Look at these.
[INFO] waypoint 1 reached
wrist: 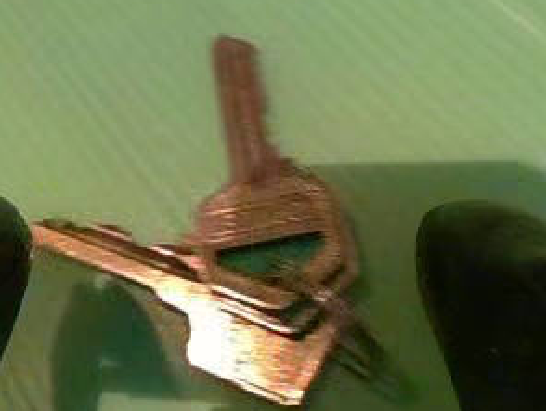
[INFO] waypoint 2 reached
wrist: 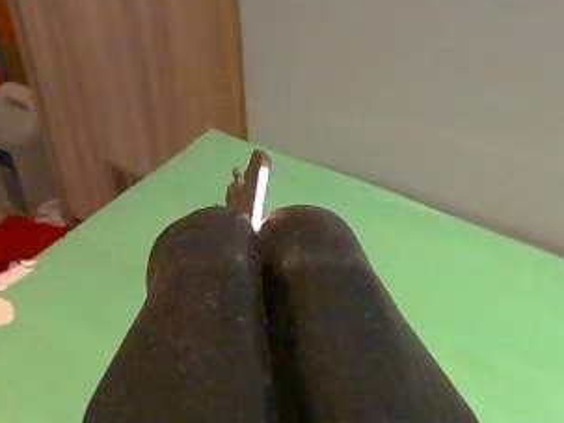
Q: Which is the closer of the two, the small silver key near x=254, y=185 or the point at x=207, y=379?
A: The point at x=207, y=379.
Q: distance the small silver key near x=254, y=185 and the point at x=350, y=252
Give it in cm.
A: 3.3 cm.
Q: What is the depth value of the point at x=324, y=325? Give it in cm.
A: 6.9 cm.
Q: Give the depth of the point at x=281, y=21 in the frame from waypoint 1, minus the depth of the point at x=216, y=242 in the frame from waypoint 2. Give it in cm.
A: 4.7 cm.
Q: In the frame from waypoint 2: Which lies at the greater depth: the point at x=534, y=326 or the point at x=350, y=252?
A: The point at x=534, y=326.
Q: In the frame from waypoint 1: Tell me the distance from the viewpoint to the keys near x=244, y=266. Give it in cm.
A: 11.3 cm.
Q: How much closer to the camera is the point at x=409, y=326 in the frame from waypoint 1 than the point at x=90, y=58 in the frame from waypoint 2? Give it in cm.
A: 82.2 cm.
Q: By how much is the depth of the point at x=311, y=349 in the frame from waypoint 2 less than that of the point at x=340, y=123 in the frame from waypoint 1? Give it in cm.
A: 5.4 cm.
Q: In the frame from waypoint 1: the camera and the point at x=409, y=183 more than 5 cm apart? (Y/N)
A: Y.
